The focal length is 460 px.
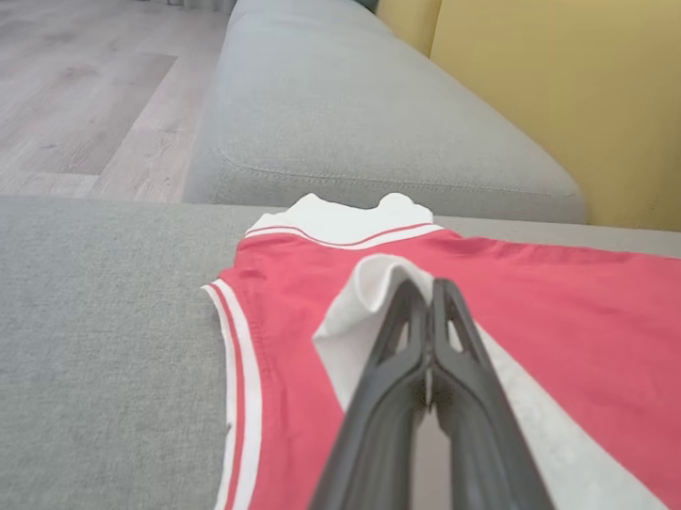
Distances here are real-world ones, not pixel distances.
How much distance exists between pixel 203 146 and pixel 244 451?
1.640 feet

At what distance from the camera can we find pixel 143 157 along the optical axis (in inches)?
51.79

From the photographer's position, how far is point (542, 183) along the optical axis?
63.9 cm

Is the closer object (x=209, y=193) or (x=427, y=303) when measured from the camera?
(x=427, y=303)

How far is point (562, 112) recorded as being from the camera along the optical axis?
2.600 ft

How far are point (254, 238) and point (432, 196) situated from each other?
320mm

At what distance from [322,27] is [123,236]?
3.606 feet

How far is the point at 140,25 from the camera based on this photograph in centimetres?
264.6

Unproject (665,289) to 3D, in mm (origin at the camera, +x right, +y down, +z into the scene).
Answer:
(268, 29, 340)

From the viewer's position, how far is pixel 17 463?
198 millimetres

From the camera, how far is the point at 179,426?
0.214m

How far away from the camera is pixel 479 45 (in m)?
1.154

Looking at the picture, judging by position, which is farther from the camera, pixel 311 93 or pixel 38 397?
pixel 311 93

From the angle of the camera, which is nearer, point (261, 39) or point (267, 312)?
point (267, 312)

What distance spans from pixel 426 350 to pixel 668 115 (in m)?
0.686

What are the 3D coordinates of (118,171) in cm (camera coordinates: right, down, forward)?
(-53.4, -20.4, 122.3)

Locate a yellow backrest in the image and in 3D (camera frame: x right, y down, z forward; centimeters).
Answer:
(633, 83), at (44.1, -26.4, 62.7)

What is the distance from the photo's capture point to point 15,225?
34.9 centimetres
